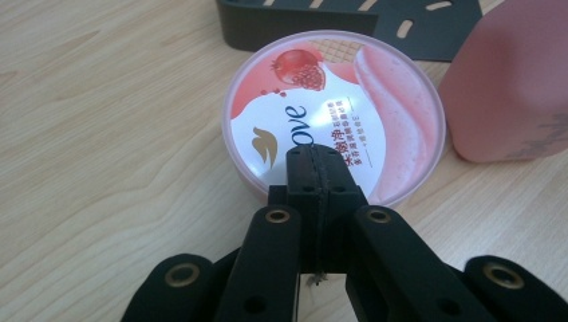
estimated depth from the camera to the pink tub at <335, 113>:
142 mm
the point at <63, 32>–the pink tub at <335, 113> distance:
265 mm
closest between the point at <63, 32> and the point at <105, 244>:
the point at <105, 244>
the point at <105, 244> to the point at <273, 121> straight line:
131 mm
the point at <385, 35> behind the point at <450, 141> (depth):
43 mm
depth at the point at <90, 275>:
168 mm
